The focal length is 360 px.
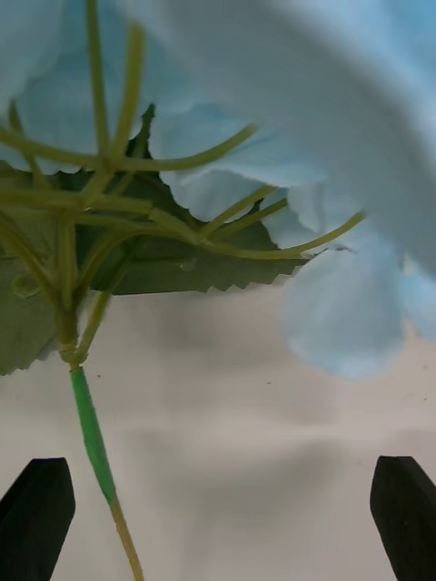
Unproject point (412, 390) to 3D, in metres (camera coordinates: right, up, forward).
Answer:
(0.063, -0.032, 0.113)

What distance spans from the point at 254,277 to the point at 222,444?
2.43 inches

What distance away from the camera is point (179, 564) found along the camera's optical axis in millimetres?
144

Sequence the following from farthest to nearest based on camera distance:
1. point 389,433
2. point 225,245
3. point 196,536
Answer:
1. point 196,536
2. point 389,433
3. point 225,245

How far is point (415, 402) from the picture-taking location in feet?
0.37

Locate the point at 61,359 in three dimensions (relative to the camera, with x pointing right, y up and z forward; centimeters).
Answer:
(-5.0, -2.2, 11.7)

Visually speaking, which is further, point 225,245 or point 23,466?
point 23,466

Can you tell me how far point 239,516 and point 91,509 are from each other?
0.06 m

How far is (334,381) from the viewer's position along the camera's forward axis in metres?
0.11

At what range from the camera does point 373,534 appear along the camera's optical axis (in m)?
0.13

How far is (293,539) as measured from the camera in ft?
0.45

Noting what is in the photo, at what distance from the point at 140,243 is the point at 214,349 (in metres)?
0.04

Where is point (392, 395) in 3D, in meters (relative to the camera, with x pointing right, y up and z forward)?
(0.058, -0.033, 0.114)

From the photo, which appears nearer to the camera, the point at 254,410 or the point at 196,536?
the point at 254,410

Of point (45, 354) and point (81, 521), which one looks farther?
point (81, 521)

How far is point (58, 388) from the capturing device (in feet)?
0.40

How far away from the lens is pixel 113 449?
0.419 ft

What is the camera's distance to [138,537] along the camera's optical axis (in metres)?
0.14

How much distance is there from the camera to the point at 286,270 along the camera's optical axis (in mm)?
102

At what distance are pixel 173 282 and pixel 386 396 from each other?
7.7 centimetres

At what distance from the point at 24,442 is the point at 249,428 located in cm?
8.2

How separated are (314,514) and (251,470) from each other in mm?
31

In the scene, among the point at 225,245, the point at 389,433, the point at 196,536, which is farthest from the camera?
the point at 196,536
